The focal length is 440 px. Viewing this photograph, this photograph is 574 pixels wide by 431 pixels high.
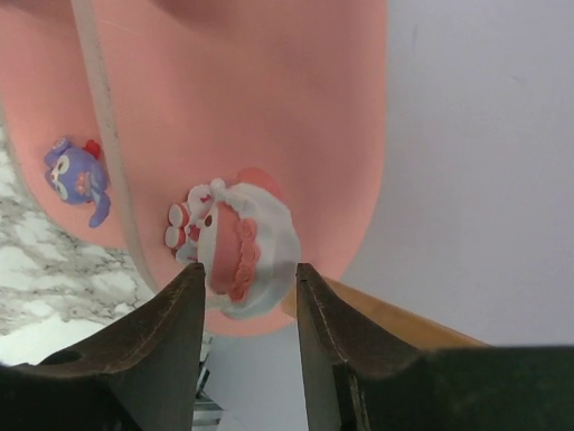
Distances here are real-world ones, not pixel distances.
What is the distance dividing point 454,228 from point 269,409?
10.59 inches

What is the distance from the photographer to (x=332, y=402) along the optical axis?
0.06 meters

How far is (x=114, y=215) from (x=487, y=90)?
0.36 meters

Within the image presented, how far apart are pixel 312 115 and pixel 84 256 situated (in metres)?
0.24

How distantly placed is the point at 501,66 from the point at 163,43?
37.2 centimetres

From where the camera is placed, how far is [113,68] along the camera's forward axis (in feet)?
0.51

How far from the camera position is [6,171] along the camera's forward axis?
1.007 feet

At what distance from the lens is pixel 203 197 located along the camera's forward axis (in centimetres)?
18.3

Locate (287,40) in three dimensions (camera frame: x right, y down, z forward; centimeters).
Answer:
(0.0, -8.4, 21.0)

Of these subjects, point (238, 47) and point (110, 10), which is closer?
point (110, 10)

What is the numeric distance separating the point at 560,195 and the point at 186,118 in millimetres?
318

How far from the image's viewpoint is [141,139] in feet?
0.56

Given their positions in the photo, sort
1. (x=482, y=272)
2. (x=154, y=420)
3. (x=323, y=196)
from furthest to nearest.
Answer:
(x=482, y=272) > (x=323, y=196) > (x=154, y=420)

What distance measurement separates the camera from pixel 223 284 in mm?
156

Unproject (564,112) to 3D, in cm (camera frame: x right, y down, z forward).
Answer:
(23.5, -8.7, 37.8)

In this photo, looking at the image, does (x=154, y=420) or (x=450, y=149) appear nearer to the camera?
(x=154, y=420)

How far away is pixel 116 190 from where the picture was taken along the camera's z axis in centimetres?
17.8

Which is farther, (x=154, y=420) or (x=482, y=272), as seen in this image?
(x=482, y=272)

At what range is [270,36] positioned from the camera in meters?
0.20

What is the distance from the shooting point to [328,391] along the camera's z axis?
2.68 inches

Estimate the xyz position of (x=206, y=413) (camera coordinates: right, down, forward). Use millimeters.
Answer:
(-95, 233, 513)

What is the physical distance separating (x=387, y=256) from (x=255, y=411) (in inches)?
8.81

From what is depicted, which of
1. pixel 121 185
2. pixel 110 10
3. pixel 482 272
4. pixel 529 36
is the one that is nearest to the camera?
pixel 110 10
